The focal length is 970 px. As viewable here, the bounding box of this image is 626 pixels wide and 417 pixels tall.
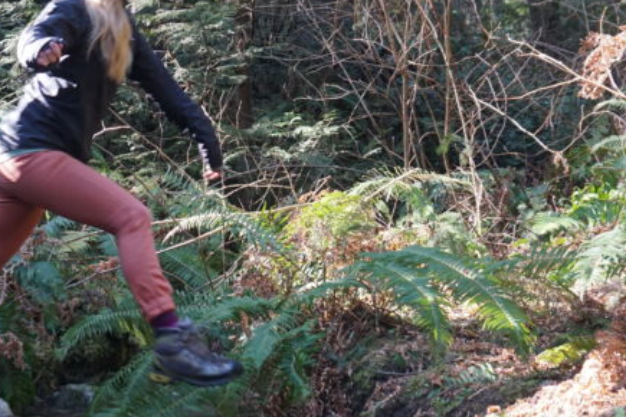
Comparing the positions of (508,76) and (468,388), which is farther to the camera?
(508,76)

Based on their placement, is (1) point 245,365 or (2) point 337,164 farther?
(2) point 337,164

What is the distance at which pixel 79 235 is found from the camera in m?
6.07

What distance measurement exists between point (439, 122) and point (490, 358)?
4.32 m

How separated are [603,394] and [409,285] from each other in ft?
3.83

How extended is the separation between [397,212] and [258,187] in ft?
3.84

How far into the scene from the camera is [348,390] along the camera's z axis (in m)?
5.15

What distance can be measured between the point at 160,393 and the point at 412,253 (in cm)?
148

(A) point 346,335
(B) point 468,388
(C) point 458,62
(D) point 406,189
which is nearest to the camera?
(B) point 468,388

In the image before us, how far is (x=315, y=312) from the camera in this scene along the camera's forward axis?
551cm

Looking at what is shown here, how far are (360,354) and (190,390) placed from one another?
3.06 ft

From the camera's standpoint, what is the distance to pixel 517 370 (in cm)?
479

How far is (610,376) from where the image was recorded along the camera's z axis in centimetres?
401

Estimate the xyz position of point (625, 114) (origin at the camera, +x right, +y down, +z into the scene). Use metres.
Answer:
(2.17, -0.67, 7.28)

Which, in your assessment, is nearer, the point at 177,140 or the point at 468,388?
the point at 468,388

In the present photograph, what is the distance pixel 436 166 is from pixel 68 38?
5827 millimetres

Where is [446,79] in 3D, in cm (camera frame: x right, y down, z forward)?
(105, -103, 801)

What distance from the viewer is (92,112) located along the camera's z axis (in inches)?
158

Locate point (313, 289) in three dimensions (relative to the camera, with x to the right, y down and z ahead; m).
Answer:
(-0.01, 0.43, 5.21)

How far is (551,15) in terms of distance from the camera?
12.2 metres

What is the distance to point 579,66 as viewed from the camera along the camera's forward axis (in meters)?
9.51

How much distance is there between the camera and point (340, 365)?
17.0 feet

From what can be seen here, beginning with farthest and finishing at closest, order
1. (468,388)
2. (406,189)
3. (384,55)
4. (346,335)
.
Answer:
(384,55) → (406,189) → (346,335) → (468,388)
